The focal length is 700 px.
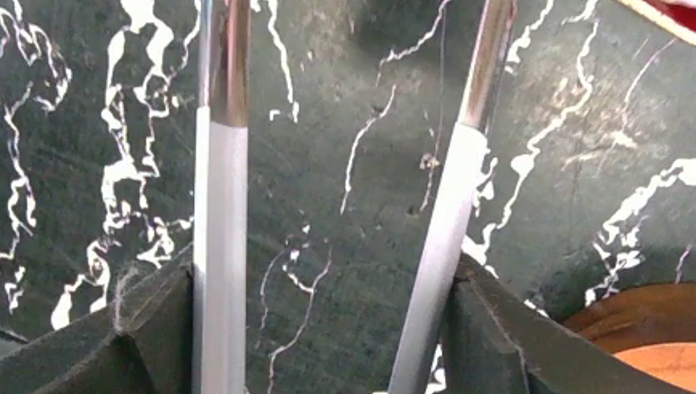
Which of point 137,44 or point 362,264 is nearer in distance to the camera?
point 137,44

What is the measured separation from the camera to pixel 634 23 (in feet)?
0.69

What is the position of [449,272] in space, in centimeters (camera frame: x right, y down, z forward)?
(1.9, 1.4, 13.0)

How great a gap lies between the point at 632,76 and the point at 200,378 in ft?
0.54

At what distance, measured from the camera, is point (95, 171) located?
10.62 inches

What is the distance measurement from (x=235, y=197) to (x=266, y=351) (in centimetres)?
18.1

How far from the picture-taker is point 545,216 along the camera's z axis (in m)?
0.25

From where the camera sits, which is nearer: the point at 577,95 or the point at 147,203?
the point at 577,95

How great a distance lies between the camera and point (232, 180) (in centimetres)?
13.0

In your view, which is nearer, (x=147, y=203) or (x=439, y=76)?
(x=439, y=76)

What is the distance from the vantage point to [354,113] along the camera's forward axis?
0.24 meters

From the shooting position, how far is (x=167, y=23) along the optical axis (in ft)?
0.77

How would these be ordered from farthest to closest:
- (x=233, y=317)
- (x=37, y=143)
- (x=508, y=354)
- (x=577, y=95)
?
1. (x=37, y=143)
2. (x=577, y=95)
3. (x=233, y=317)
4. (x=508, y=354)

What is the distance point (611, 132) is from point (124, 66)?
0.553ft

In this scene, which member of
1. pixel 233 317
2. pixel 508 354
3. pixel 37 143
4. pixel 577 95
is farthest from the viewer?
pixel 37 143

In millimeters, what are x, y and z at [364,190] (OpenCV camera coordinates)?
(6, -2, 254)

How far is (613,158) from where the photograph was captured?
231 millimetres

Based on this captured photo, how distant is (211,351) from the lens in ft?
0.41

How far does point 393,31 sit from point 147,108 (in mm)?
94

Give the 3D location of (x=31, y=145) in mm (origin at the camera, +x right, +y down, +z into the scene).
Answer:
(-122, -20, 269)

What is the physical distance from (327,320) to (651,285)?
125 mm

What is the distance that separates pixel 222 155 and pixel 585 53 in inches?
5.35

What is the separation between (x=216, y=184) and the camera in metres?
0.13
